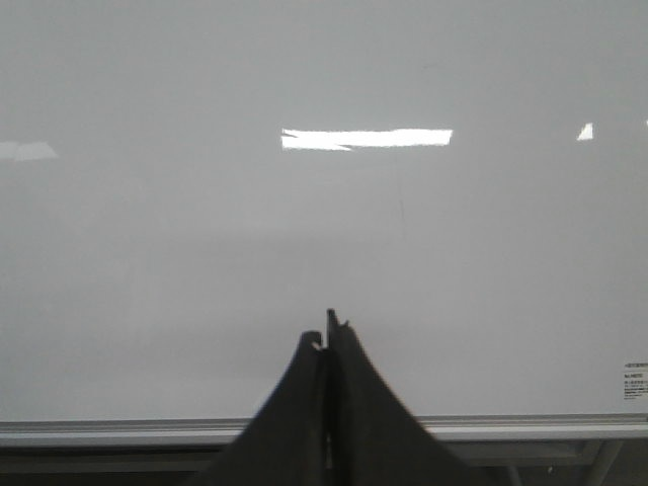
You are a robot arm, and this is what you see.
Locate a small printed label and estimate the distance from the camera (inches). Don't guess: give "n/a" if it isn't shown.
Answer: column 636, row 382, 14.2in
